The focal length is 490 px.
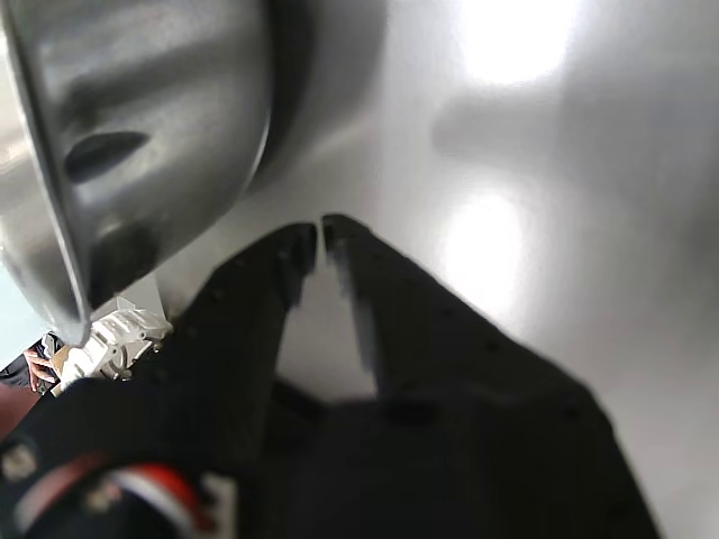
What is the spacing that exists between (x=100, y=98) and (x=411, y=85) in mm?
91

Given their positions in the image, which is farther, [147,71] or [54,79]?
[147,71]

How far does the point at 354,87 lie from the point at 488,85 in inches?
1.88

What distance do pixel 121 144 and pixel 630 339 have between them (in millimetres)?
167

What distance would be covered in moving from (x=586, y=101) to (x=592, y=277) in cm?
5.7

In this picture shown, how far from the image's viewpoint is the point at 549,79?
11.3 centimetres

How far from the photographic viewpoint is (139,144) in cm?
11.6

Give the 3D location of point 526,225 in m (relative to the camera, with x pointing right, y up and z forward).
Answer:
(0.056, 0.015, 0.144)

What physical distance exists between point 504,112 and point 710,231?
0.072 m

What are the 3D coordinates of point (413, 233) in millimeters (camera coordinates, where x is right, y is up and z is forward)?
(24, 14, 174)

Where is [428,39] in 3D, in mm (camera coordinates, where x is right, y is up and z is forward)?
(23, 68, 126)

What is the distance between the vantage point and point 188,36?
116mm

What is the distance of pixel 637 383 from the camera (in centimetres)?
14.5

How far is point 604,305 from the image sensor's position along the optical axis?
0.141 m

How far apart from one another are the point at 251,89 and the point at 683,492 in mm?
241

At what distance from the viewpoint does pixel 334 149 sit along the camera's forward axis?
174mm

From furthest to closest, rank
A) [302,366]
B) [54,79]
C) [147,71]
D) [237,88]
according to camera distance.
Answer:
[302,366]
[237,88]
[147,71]
[54,79]

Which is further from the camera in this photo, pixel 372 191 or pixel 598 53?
pixel 372 191

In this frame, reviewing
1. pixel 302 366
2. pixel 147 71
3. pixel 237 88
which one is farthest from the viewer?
pixel 302 366

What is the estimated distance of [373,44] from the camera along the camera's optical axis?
0.138m

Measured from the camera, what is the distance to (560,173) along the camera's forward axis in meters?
0.128

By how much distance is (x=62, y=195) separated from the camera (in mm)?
96
